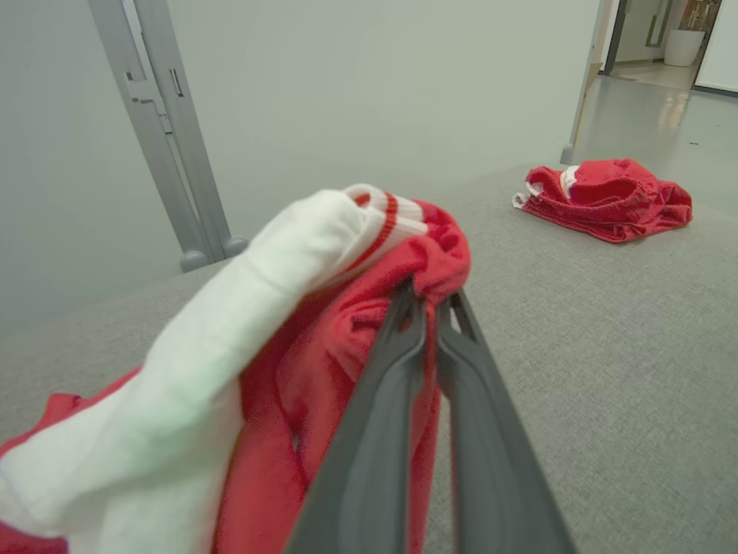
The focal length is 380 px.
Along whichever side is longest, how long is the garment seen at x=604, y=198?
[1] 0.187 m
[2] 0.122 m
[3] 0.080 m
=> 1
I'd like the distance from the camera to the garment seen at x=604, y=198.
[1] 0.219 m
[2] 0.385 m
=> 2
